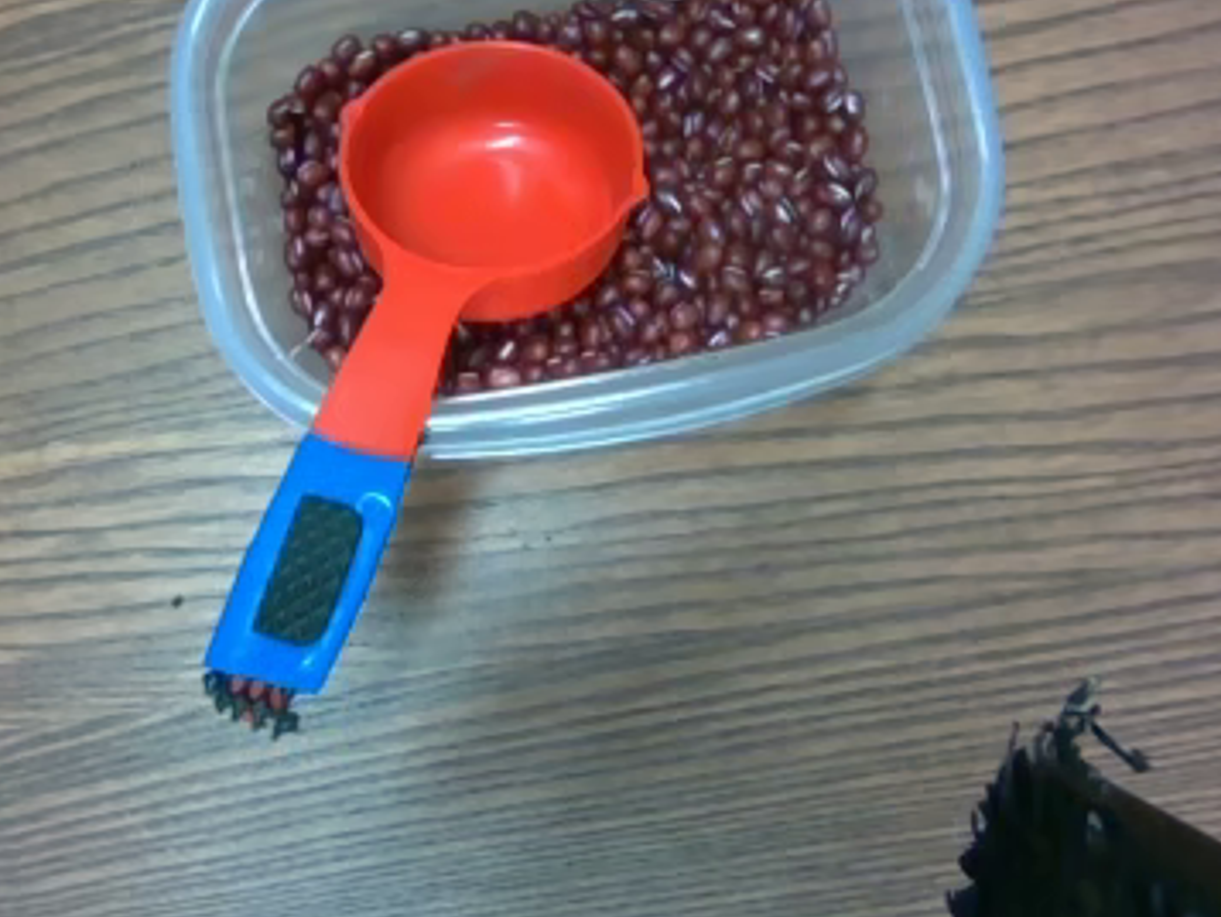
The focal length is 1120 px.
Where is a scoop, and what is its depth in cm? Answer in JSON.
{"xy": [494, 176], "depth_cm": 26.1}
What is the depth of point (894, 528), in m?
0.28
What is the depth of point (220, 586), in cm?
28.8
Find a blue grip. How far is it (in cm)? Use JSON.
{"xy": [333, 508], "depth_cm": 20.0}
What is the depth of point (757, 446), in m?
0.28
